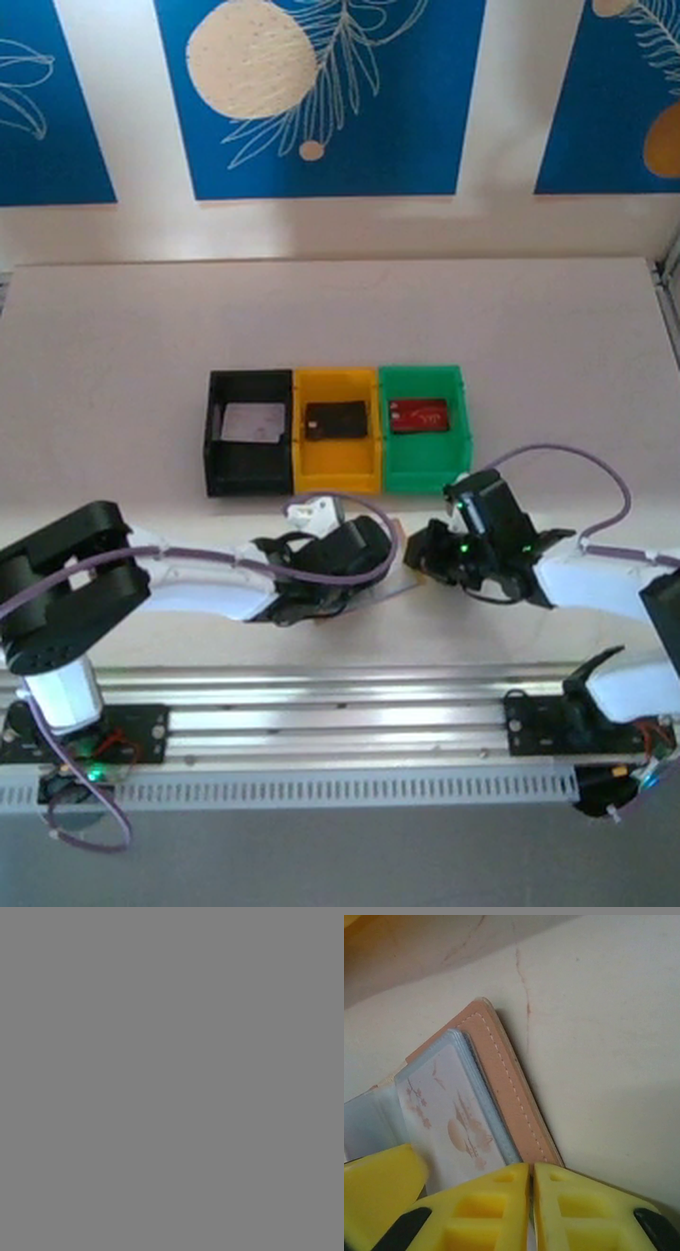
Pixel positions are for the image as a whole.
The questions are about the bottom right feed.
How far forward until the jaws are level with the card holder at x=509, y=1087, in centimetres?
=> Close to 1.1 centimetres.
